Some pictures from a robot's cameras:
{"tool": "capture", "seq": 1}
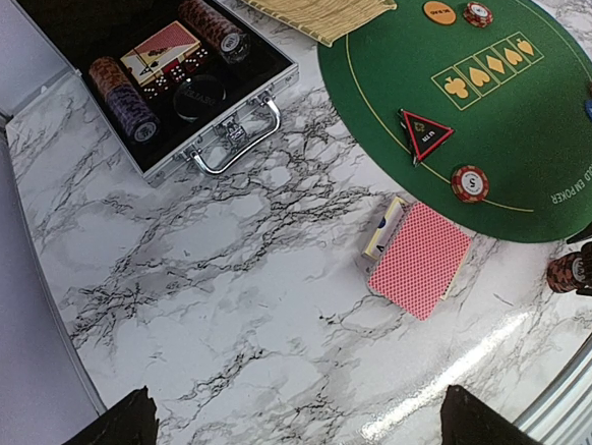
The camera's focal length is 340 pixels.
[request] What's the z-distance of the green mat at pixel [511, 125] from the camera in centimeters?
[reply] 35.9 centimetres
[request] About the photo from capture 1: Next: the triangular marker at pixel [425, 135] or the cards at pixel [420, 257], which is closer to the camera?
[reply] the cards
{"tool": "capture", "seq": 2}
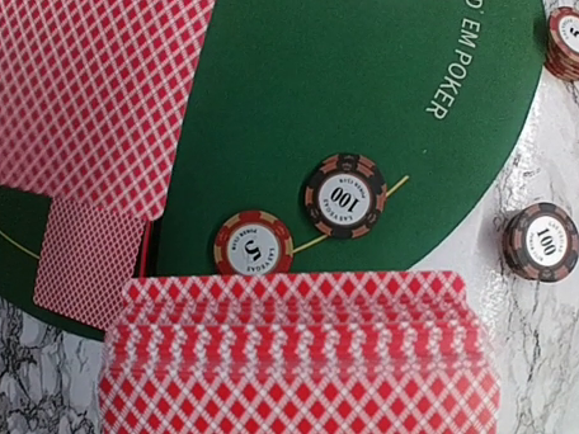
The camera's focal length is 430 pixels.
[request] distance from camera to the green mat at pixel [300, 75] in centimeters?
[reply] 23.0 centimetres
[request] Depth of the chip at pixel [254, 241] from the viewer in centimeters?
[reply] 21.4 centimetres
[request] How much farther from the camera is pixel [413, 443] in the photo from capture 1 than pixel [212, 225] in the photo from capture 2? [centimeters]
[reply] 5.0 centimetres
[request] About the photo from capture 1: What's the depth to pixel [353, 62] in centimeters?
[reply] 38.4 centimetres
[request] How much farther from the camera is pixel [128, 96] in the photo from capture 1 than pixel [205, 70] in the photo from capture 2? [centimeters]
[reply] 10.0 centimetres
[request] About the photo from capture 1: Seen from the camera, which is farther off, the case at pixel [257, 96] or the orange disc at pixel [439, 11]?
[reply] the orange disc
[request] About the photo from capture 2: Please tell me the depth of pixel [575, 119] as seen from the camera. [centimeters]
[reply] 21.9 centimetres
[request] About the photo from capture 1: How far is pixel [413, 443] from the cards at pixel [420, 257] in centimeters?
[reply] 18.6 centimetres
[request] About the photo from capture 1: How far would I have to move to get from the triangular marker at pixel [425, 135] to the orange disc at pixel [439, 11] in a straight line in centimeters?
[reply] 23.4 centimetres
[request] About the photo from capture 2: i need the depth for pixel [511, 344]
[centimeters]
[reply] 21.1 centimetres
